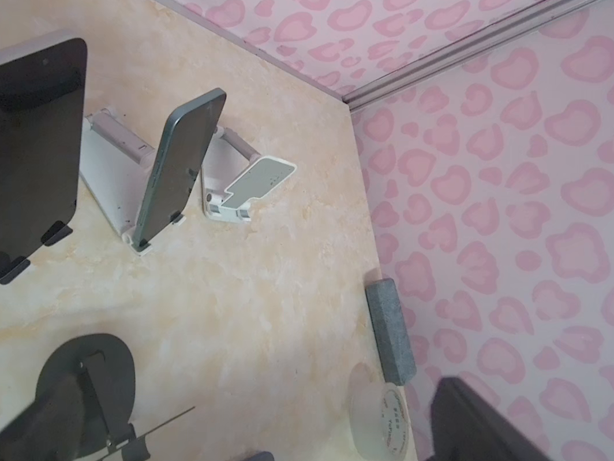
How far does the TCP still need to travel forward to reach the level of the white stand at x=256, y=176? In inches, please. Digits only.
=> 12.8
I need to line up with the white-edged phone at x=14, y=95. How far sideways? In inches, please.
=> left by 4.3
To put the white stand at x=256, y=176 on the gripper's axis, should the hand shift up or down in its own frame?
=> down
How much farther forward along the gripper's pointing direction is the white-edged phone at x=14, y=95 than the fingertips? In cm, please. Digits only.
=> 11.0
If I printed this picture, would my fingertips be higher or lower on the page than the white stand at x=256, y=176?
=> lower
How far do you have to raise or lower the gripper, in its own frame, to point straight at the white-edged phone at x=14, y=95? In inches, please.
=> up by 1.6
